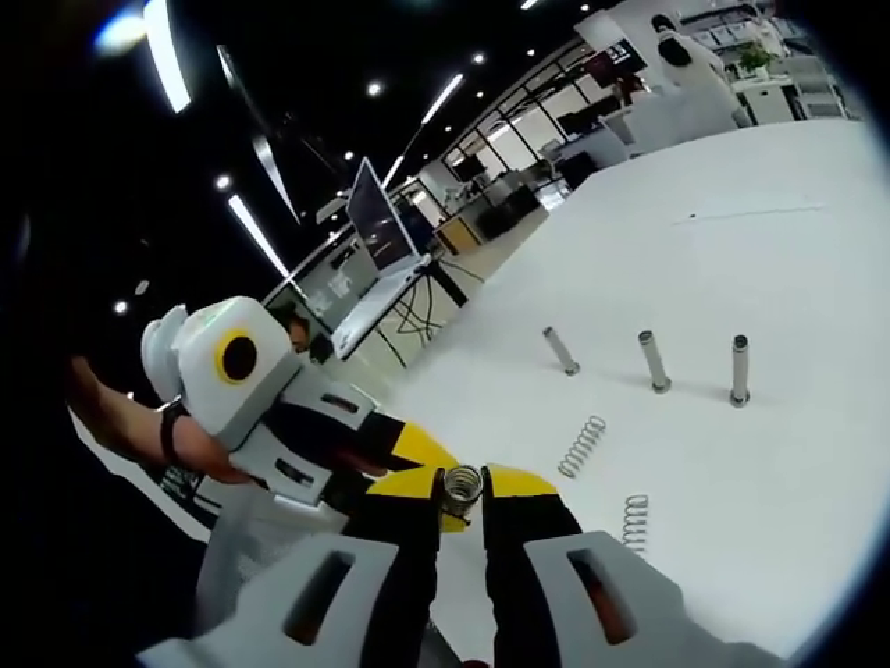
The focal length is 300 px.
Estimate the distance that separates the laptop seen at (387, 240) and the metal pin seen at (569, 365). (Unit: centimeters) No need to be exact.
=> approximately 50 centimetres
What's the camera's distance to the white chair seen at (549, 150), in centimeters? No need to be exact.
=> approximately 419 centimetres
